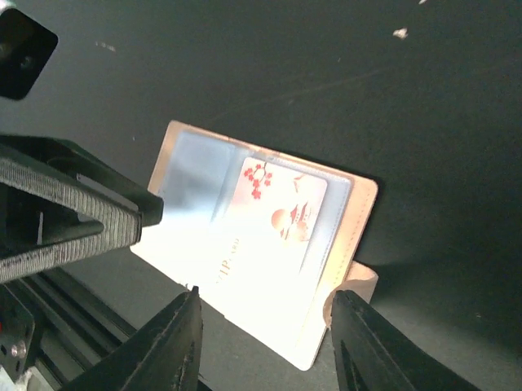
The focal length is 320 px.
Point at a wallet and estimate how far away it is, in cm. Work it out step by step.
Pixel: (259, 230)
Opposite edges: (217, 309), (276, 151)
Span in the image = √((276 - 217)² + (309 - 151)²) = 169 px
Real span ≈ 10.3 cm
Distance from the camera = focal length · real span / span in the image = 320 · 10.3 / 169 = 19.5 cm
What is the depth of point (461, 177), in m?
0.140
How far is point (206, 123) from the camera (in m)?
0.225
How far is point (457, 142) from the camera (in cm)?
14.2
